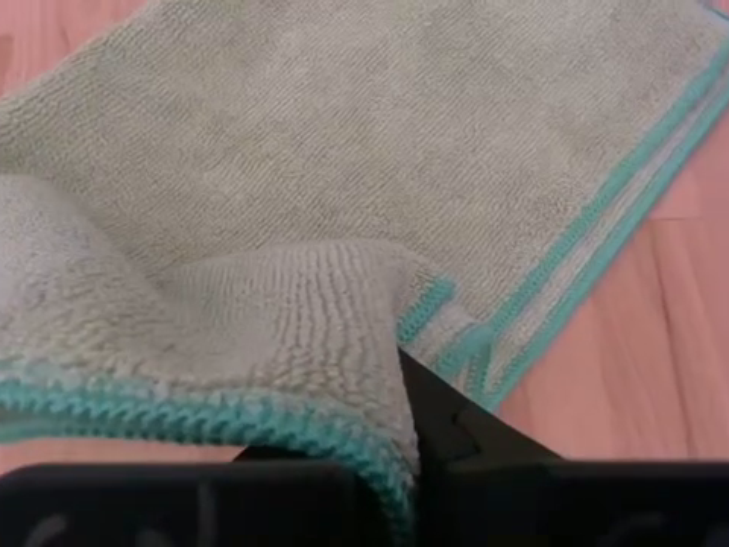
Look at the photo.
the towel near (333, 137) distance to camera ... 19.4 centimetres
viewer distance to pixel (463, 129) ... 20.1 centimetres
true distance pixel (681, 310) to the towel near (333, 137) ... 14.3 centimetres
viewer distance to pixel (681, 310) ... 18.6 centimetres
est. distance pixel (486, 111) to pixel (354, 32) ... 6.6 centimetres
